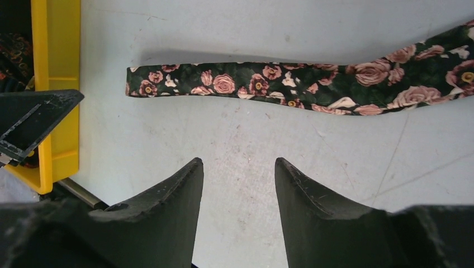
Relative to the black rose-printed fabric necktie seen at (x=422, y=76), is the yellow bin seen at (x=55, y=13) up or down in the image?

up

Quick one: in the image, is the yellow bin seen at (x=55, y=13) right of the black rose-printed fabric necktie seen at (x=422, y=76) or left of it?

left

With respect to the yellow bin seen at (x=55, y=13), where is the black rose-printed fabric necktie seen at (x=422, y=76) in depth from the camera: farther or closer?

closer

